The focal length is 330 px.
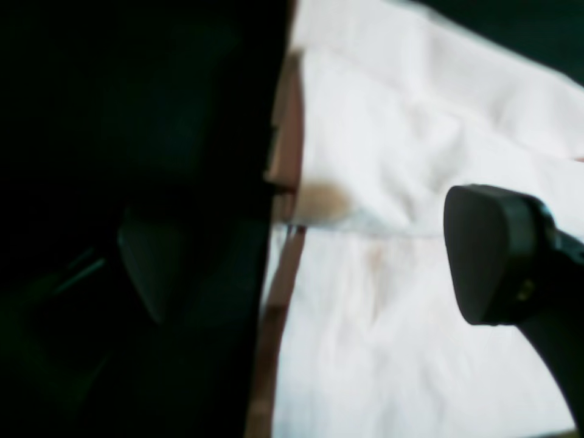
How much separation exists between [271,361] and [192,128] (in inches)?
4.30

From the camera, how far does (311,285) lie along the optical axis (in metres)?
0.157

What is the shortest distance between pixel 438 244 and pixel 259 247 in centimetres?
9.5

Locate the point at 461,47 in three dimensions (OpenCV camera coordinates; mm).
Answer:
(94, -96, 175)

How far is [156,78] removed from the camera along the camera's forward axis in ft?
0.470

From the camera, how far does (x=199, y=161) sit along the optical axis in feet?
0.487

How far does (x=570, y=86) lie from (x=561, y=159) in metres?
0.051

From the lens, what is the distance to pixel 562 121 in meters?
0.201

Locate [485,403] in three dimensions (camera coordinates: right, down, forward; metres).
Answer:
(0.114, 0.109, 0.181)

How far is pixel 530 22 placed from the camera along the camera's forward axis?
200 millimetres

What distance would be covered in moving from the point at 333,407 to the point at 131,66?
17.5 cm

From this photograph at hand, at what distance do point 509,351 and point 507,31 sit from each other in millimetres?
200

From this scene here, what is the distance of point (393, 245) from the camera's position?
16.4 centimetres

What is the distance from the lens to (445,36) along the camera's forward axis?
0.172 m

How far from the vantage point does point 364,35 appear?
0.160m

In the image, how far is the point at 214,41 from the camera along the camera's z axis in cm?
14.8

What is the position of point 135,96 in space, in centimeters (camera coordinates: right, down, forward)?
(-6.3, -5.0, 14.2)
